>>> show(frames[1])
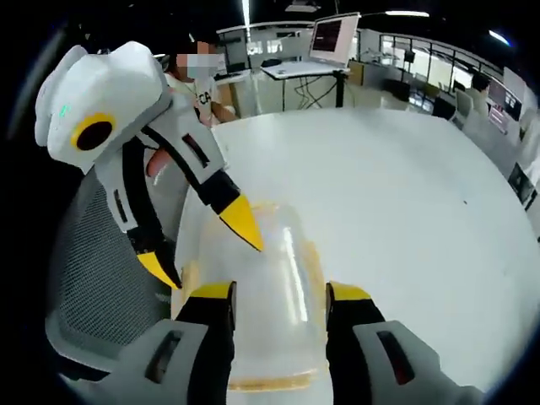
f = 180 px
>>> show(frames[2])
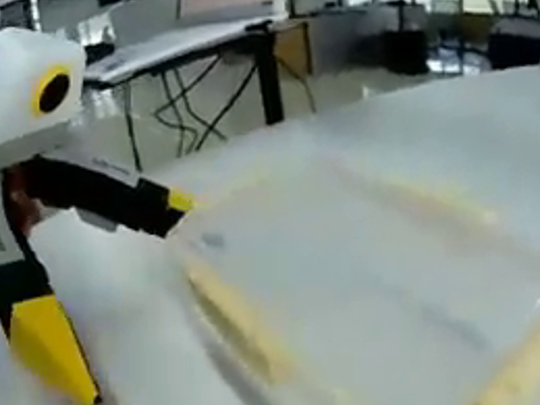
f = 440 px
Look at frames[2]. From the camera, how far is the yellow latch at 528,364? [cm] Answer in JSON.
{"value_cm": 10.5}
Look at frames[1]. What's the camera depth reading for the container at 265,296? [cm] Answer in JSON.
{"value_cm": 19.6}
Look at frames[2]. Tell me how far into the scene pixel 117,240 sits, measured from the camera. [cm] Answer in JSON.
{"value_cm": 39.4}
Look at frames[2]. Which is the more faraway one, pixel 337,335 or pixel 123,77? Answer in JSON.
{"value": "pixel 123,77"}
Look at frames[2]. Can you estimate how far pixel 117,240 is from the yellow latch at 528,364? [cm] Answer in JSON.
{"value_cm": 36.2}
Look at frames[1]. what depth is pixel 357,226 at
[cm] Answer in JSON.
{"value_cm": 24.5}
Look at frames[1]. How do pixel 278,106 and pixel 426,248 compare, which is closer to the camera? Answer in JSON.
{"value": "pixel 426,248"}
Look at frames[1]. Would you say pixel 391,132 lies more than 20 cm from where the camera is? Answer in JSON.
{"value": true}
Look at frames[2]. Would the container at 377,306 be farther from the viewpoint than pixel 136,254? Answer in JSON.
{"value": false}
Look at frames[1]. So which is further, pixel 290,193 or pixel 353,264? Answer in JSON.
{"value": "pixel 290,193"}
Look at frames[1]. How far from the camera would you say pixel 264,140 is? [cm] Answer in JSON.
{"value_cm": 43.0}
